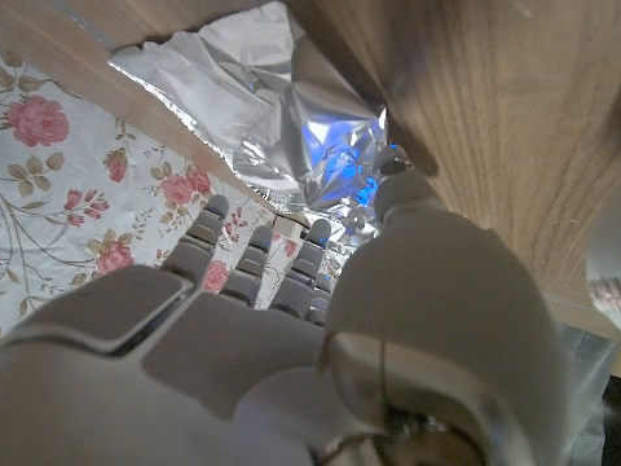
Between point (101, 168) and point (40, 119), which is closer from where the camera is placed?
point (40, 119)

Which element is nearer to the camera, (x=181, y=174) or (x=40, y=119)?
(x=40, y=119)

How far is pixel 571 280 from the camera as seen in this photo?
291 millimetres

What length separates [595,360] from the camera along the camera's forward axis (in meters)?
0.959

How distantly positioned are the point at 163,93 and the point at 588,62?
10.64 inches

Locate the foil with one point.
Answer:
[276,117]

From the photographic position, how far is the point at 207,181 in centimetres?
59.3

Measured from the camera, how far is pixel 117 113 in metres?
0.426

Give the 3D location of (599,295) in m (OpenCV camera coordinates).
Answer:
(0.097, 0.020, 0.097)

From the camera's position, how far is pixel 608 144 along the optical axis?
116 millimetres

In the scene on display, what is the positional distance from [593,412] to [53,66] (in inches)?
59.83

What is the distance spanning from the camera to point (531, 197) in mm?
175

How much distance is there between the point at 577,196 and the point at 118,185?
56.0 centimetres

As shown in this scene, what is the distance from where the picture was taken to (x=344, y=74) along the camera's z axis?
13.9 cm

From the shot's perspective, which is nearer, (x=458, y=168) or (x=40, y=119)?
(x=458, y=168)

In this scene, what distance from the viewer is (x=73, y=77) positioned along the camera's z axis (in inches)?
13.22

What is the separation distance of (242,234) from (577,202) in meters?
0.616

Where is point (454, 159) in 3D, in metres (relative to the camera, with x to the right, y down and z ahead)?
(0.085, -0.039, 0.171)
